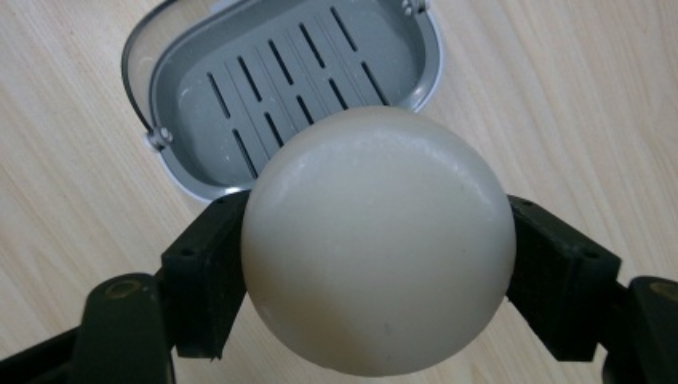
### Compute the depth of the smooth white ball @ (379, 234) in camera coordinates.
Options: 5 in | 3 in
3 in

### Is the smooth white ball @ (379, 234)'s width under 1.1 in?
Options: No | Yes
No

